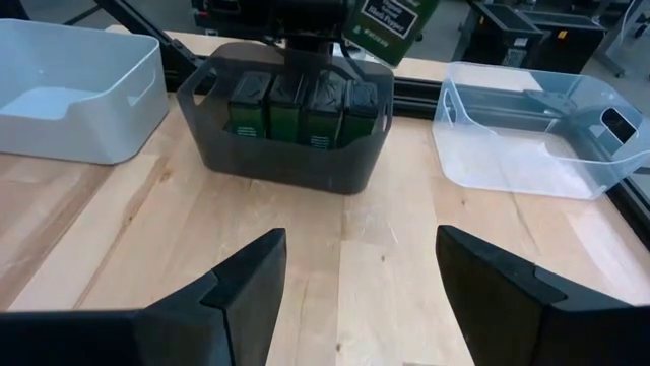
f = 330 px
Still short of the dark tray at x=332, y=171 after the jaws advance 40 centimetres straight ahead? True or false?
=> False.
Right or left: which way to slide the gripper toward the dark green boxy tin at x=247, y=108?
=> Left.
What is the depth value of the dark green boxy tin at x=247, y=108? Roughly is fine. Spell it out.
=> Twenty-nine centimetres.
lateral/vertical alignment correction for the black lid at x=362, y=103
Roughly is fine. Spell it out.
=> Two centimetres to the right, two centimetres up.
